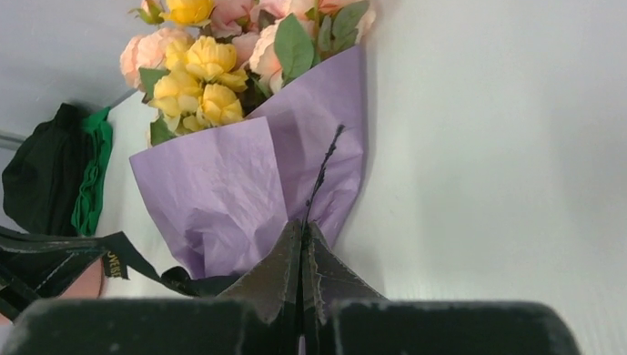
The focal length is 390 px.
pixel [284, 37] to pixel [277, 28] straight line (mm): 20
distant one of pixel [56, 102], pixel [284, 37]: pixel [56, 102]
pixel [277, 28] distance from lens (mm): 321
pixel [376, 15] depth estimate (mm): 327
distance from camera to pixel [518, 84] (mm): 261
closer: pixel [361, 270] or pixel [597, 96]: pixel [597, 96]
Distance (pixel [361, 270], pixel [597, 96]) (mm): 190
